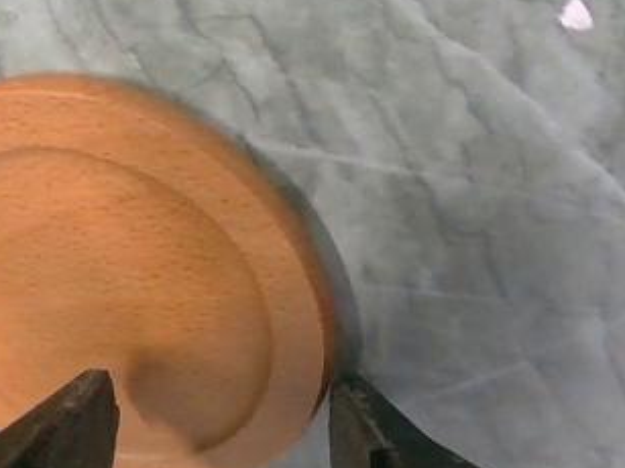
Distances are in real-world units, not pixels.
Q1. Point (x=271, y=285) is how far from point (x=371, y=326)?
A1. 2.1 centimetres

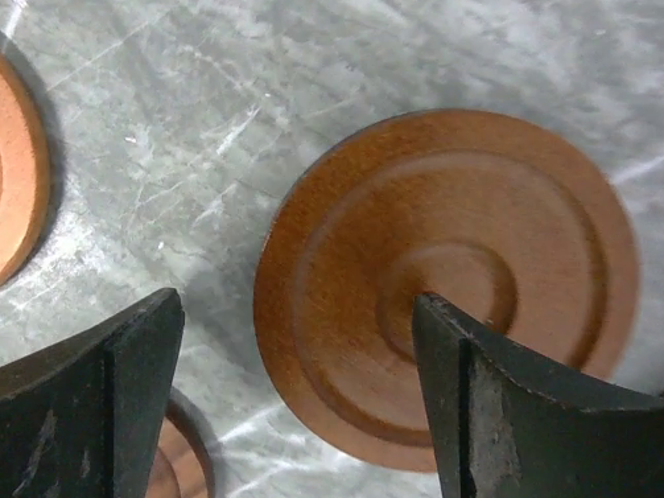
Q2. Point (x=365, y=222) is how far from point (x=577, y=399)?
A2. 8.2 centimetres

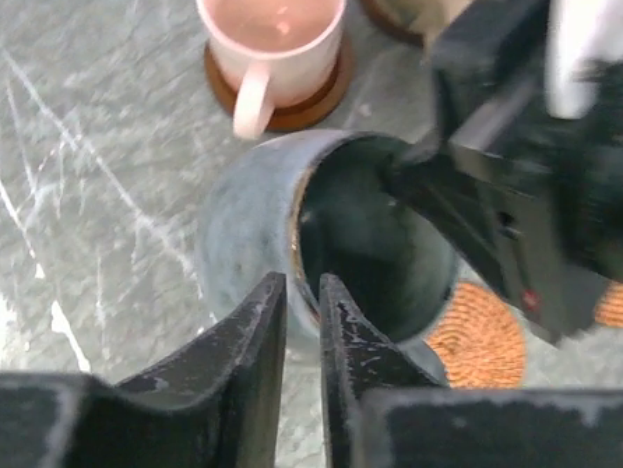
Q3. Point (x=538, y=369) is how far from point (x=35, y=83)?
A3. 41.8 centimetres

